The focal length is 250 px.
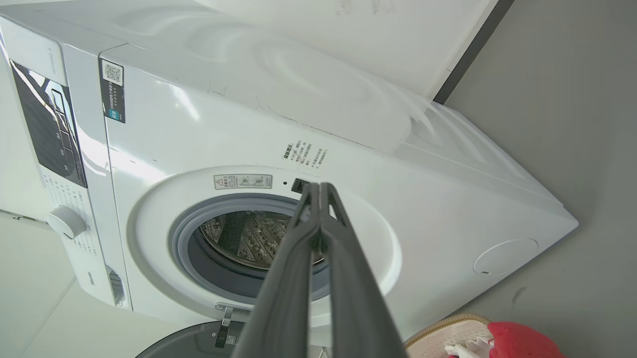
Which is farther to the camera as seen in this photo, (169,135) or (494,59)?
(494,59)

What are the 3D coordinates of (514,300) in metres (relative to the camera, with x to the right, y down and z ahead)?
(0.394, 0.248, 0.473)

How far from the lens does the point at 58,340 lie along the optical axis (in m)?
0.82

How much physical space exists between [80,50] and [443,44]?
885 mm

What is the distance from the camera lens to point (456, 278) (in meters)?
0.47

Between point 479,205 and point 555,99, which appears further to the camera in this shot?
point 555,99

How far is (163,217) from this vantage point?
1.282 ft

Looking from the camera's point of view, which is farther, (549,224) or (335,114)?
(549,224)

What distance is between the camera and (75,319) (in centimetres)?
87.7

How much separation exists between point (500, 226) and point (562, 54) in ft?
1.49

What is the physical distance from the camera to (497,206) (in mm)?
357

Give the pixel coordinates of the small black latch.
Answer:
(299, 185)

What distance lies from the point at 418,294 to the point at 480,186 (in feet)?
0.94

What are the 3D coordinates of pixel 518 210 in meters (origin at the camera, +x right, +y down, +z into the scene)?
(0.307, 0.052, 0.366)

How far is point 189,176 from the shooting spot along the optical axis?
0.34 meters

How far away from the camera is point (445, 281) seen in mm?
477

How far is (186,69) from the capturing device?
0.905ft

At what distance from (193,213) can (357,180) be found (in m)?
0.26
